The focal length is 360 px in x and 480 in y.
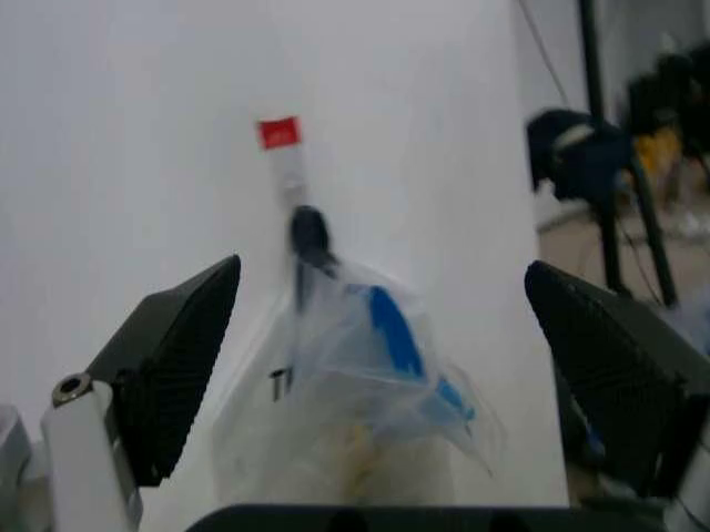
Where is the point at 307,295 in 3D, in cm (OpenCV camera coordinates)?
(-5.1, 2.3, 41.3)

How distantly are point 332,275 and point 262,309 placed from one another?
84 mm

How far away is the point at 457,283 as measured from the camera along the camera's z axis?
22.84 inches

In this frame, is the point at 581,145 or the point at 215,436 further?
the point at 581,145

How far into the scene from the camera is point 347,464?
0.439 metres

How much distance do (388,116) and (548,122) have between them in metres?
0.796

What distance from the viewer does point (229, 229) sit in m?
0.379

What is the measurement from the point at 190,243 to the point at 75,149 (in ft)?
0.356

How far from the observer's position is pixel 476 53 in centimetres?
62.8

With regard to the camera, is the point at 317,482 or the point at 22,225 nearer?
the point at 22,225

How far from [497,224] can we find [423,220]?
0.189 m

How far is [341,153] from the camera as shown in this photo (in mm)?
461

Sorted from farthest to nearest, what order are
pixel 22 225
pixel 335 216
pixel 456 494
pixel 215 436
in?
pixel 456 494 → pixel 335 216 → pixel 215 436 → pixel 22 225

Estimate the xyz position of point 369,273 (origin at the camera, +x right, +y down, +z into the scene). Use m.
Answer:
(0.023, 0.004, 0.475)

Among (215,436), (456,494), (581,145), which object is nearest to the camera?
(215,436)

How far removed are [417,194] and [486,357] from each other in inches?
9.85

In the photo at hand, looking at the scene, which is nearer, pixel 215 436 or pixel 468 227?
pixel 215 436

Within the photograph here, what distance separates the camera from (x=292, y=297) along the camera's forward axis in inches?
15.94

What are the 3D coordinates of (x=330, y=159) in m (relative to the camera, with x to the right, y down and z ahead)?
(-0.028, -0.103, 0.451)

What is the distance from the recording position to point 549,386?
2.408ft

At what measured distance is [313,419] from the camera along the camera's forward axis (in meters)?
0.413

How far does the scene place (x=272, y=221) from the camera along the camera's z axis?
406 millimetres

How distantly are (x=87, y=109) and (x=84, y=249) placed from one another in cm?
9.3
